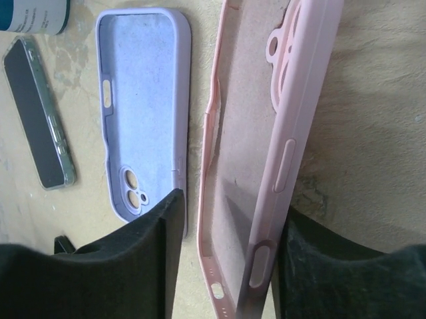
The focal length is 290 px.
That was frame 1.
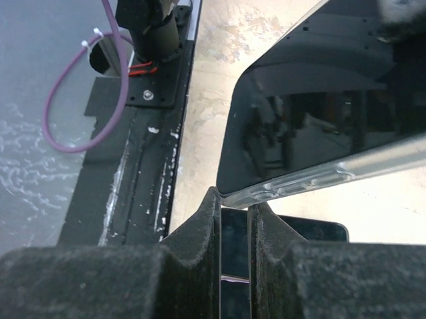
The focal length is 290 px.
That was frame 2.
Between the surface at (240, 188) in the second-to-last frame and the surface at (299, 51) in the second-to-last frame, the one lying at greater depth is the surface at (240, 188) in the second-to-last frame.
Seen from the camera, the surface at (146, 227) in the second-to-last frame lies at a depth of 9 centimeters.
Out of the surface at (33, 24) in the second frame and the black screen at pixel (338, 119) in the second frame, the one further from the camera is the surface at (33, 24) in the second frame.
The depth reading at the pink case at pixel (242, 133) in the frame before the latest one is 13 centimeters.
